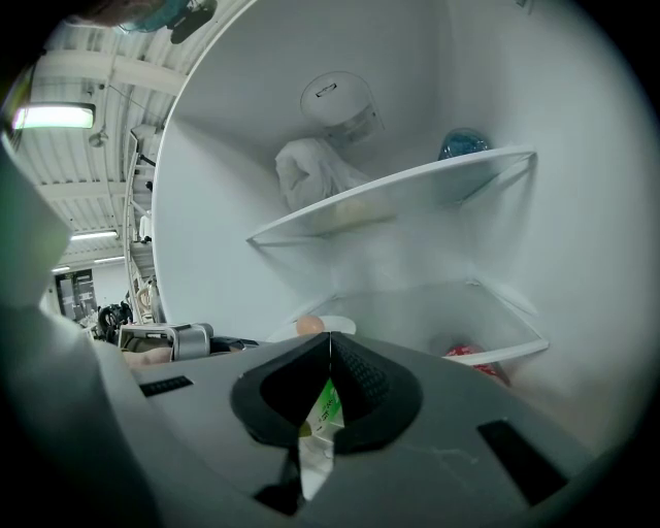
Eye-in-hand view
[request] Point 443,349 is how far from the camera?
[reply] Point 443,349 sits 24.4 cm from the camera.
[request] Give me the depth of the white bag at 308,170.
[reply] The white bag at 308,170 lies at roughly 28.2 cm from the camera.
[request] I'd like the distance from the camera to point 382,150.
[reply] The depth at point 382,150 is 34.8 cm.
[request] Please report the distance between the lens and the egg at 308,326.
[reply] The distance from the camera to the egg at 308,326 comes out to 22.9 cm.
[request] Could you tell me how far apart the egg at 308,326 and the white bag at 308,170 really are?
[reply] The direct distance between the egg at 308,326 and the white bag at 308,170 works out to 28.5 cm.
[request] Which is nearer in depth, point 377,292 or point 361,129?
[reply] For point 377,292 versus point 361,129, closer to the camera is point 361,129.
